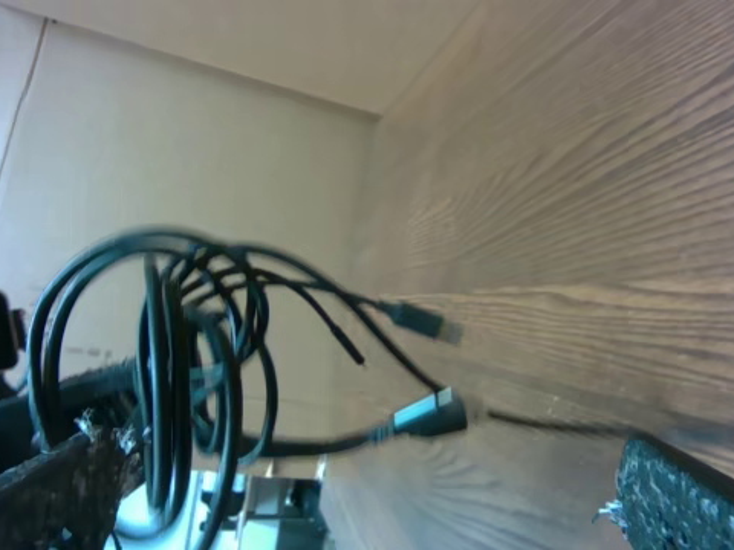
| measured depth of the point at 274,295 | 101 cm. |
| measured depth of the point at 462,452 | 48 cm. |
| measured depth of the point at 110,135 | 95 cm. |
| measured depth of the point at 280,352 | 101 cm. |
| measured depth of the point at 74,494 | 8 cm. |
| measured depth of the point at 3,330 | 25 cm. |
